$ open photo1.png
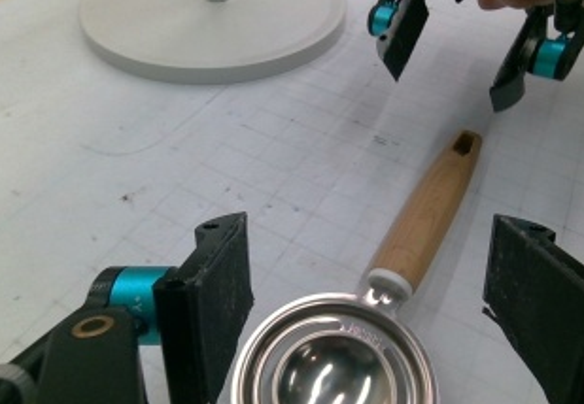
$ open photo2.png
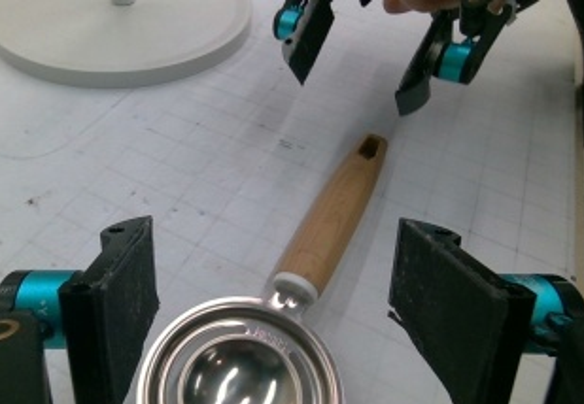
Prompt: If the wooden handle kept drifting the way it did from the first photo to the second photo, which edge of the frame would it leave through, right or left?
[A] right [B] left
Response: [B]

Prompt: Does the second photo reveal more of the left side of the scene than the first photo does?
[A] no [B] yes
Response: [A]

